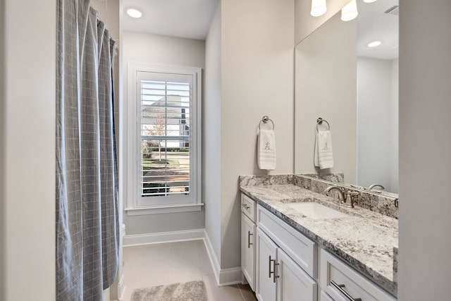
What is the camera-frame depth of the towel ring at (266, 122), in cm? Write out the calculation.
Edges: (258, 124), (274, 124)
Real size across the view ≈ 14.8 cm
Size in the image = 274 - 258 = 16 px
Focal length ≈ 210 px
Depth = focal length × real size / size in the image = 210 × 14.8 / 16 = 194.2 cm
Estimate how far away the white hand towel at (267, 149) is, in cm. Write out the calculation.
Edges: (267, 129), (266, 170)
Real size across the view ≈ 38.0 cm
Size in the image = √((267 - 266)² + (170 - 129)²) = 41 px
Depth = focal length × real size / size in the image = 210 × 38.0 / 41 = 194.6 cm
